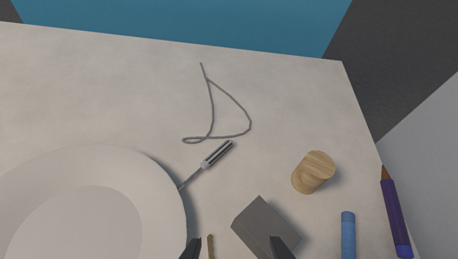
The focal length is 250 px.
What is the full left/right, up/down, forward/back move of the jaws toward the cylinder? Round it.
right 4 in, up 1 in, forward 6 in
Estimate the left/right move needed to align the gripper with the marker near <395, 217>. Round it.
right 8 in
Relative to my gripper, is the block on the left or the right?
right
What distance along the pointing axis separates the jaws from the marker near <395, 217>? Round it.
7 in
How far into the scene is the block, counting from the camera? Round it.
11 in
